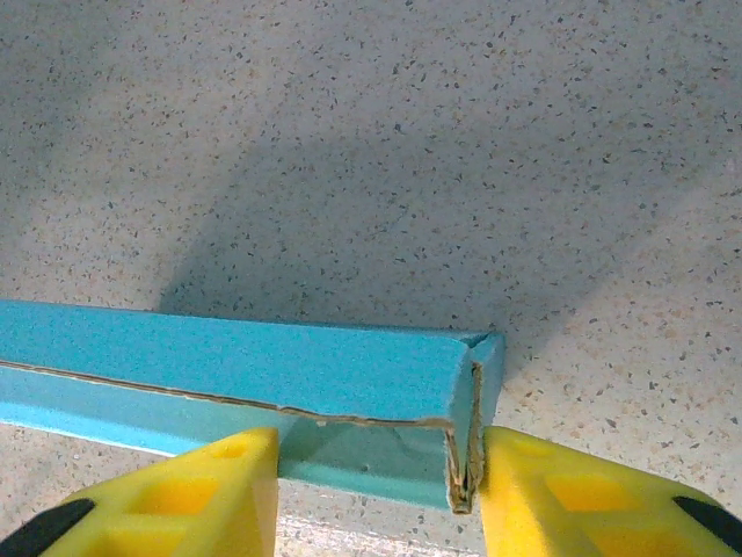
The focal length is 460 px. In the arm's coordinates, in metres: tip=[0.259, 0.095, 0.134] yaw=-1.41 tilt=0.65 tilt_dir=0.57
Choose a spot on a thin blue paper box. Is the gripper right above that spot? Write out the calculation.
Thin blue paper box: at (379, 412)
Spot straight below the gripper: (379, 451)
Offset right in the picture ~ 0.007 m
Offset up in the picture ~ 0.011 m
Picture right, in the arm's axes = (cos(yaw), sin(yaw)) = (cos(-1.41), sin(-1.41)) = (0.160, -0.987)
Picture up, in the arm's axes = (-sin(yaw), cos(yaw)) = (0.987, 0.160)
Move = offset right * picture right + offset up * picture up = 0.007 * (0.160, -0.987) + 0.011 * (0.987, 0.160) = (0.012, -0.005) m
New position = tip + move = (0.259, 0.095) + (0.012, -0.005) = (0.271, 0.090) m
Length of the move = sqrt(0.012**2 + (-0.005)**2) = 0.013 m
Lined up (within 0.02 m)? 0.013 < 0.02, so yes
